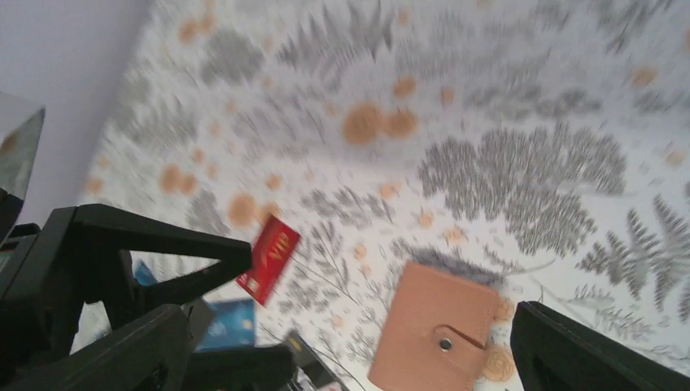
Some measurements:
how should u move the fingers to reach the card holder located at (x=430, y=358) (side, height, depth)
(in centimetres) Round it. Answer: right by 6 centimetres, down by 15 centimetres and forward by 12 centimetres
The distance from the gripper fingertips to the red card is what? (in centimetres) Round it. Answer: 29 centimetres
